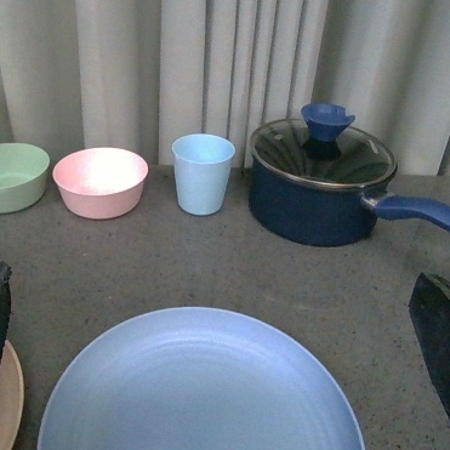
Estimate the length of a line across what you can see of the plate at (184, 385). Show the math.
Actual size ≈ 21.2 cm
Edge pixels: (56, 385), (339, 385)
Size in the image = 339 - 56 = 283 px
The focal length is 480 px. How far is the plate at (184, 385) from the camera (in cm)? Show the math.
Distance from the camera = focal length * actual size / size in the image = 480 * 21.2 / 283 = 36.0 cm
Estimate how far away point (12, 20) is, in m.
0.591
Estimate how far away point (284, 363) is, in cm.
39.6
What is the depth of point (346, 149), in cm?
56.9
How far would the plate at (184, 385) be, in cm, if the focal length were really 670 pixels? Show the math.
Distance from the camera = focal length * actual size / size in the image = 670 * 21.2 / 283 = 50.2 cm
